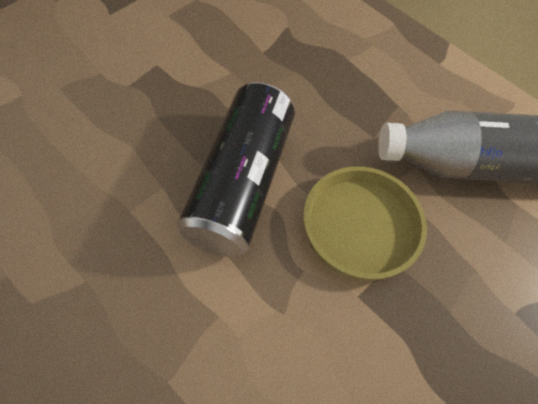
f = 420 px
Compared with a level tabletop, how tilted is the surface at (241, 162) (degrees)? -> 11
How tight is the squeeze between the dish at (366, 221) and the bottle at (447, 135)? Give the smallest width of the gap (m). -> 0.009
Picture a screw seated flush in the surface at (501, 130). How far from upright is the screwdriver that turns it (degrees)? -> 9
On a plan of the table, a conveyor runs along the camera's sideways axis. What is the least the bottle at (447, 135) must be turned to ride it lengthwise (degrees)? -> 2
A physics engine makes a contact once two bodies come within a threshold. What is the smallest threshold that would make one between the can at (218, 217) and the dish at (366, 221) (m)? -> 0.030
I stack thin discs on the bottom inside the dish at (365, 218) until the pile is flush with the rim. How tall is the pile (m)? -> 0.013
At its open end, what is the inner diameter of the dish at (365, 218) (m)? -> 0.087
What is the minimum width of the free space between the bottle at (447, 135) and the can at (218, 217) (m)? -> 0.073
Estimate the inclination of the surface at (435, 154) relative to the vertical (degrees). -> 28
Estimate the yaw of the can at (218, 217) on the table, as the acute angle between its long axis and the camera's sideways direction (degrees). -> 73
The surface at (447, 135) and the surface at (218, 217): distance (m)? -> 0.185
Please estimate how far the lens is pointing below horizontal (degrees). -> 62
